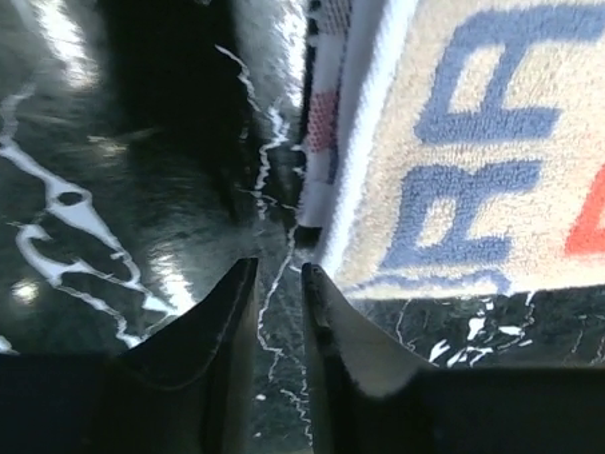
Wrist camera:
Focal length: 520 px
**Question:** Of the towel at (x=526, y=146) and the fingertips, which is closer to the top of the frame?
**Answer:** The towel at (x=526, y=146).

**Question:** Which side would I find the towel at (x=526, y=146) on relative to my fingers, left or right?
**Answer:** Right.

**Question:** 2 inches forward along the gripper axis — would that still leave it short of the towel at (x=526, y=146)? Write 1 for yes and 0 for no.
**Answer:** 0

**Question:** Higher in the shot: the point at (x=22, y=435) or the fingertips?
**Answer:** The fingertips.

